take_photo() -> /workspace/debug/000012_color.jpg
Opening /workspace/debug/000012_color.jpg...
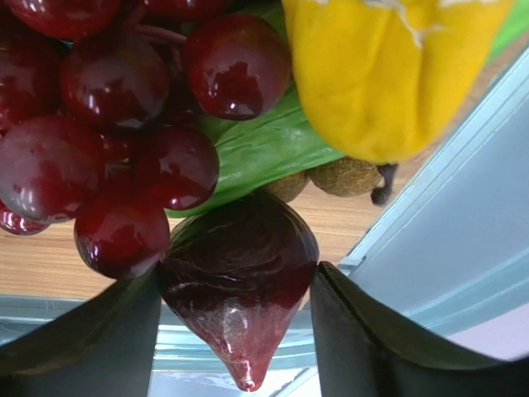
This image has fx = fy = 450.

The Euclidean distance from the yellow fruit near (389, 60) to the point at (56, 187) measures 62 millimeters.
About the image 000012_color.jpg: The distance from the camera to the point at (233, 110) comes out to 87 millimeters.
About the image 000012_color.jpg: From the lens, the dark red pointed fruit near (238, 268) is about 127 millimeters away.
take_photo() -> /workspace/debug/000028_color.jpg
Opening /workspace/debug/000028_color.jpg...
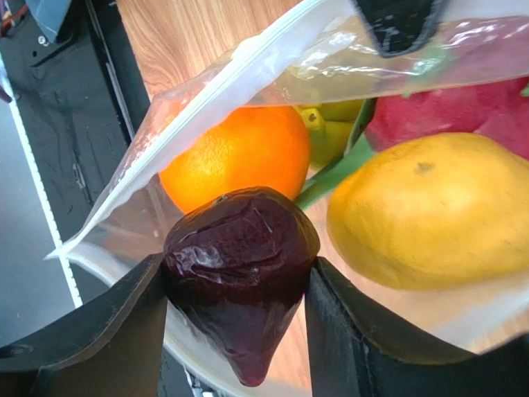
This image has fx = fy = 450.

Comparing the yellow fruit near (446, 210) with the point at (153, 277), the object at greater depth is the yellow fruit near (446, 210).
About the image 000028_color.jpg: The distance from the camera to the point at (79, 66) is 434 millimeters.
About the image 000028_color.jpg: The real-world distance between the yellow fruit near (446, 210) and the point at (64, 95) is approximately 407 millimeters.
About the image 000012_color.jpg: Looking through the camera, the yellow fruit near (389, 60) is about 77 millimeters away.
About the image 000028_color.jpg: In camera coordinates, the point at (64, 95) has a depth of 444 millimeters.
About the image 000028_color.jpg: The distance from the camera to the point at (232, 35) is 376 millimeters.
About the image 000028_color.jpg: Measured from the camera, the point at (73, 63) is 436 millimeters away.
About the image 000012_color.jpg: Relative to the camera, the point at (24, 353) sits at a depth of 68 millimeters.
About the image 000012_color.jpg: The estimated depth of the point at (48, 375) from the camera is 59 millimeters.
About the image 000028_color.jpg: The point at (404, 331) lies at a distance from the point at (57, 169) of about 443 millimeters.
